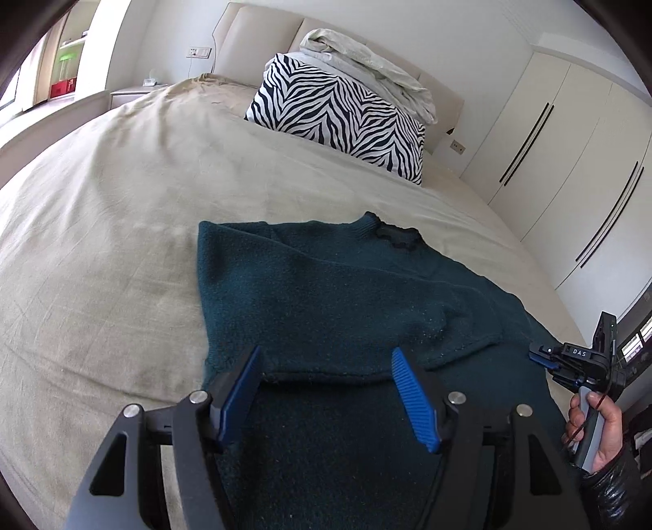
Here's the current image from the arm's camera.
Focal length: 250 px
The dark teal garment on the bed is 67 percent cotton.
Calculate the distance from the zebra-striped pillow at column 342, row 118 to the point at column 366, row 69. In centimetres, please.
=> ~32.3cm.
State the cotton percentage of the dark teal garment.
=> 67 percent
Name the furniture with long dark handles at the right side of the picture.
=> A white wardrobe.
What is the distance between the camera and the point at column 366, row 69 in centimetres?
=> ~65.7cm.
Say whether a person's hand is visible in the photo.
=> Yes, it is.
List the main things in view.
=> A bed with a beige cover, a dark teal sweater, a zebra-striped pillow, pale folded bedding, white wardrobes, wall outlets, a hand holding a gripper device, and dark gripper jaws with blue pads.
